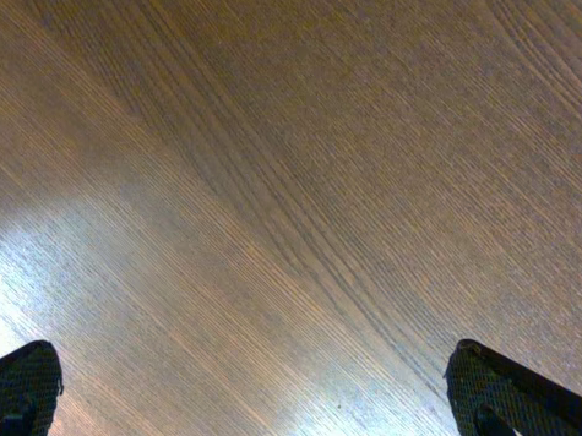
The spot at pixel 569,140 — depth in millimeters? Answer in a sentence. The depth of the spot at pixel 569,140 is 219 mm.
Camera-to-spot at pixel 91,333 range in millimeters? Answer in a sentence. The camera sees the spot at pixel 91,333 at a depth of 281 mm.
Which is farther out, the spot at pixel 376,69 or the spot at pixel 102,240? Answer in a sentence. Of the spot at pixel 376,69 and the spot at pixel 102,240, the more remote from the camera is the spot at pixel 102,240.
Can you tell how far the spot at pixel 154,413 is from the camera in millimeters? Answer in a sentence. From the viewpoint of this photo, the spot at pixel 154,413 is 290 mm away.
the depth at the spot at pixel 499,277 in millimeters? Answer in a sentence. The z-distance from the camera to the spot at pixel 499,277 is 239 mm.
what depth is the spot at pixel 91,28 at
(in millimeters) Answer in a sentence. From the lens, the spot at pixel 91,28 is about 232 mm away.
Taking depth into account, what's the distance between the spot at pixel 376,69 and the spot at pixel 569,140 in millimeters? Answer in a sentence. Going straight from the spot at pixel 376,69 to the spot at pixel 569,140 covers 107 mm.
